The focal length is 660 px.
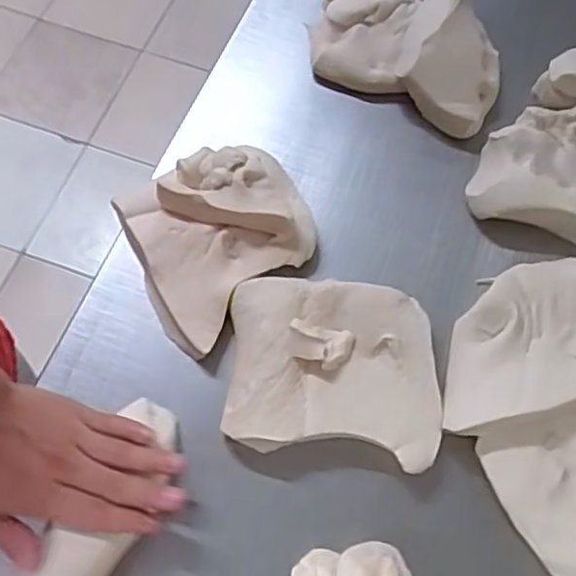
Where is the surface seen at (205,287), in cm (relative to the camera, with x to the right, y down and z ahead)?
(-6.6, -0.2, 53.3)

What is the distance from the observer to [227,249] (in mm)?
549

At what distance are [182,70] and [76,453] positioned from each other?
52.50 inches

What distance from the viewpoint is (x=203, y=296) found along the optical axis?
0.531 m

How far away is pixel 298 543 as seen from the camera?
0.489m

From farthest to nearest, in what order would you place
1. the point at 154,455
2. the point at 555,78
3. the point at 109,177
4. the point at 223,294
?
the point at 109,177 > the point at 555,78 > the point at 223,294 > the point at 154,455

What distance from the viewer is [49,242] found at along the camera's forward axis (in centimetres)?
147.8

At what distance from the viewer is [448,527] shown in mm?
485

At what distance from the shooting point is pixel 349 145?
0.613 m

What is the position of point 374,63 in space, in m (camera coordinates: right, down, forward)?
(0.082, -0.212, 0.599)

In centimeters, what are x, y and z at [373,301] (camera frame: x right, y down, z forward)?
(6.8, 1.0, 51.5)

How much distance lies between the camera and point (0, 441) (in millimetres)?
477

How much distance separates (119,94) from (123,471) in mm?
1361

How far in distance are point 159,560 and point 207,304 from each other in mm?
184

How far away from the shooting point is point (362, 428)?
490 mm

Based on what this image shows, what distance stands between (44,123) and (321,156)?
47.63 inches

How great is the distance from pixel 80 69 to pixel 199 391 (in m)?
1.389

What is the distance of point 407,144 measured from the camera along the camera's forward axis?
1.986 feet

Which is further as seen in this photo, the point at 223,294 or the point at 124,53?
the point at 124,53

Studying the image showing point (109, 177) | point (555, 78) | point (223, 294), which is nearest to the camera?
point (223, 294)

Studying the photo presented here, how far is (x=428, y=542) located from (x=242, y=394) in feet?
0.557
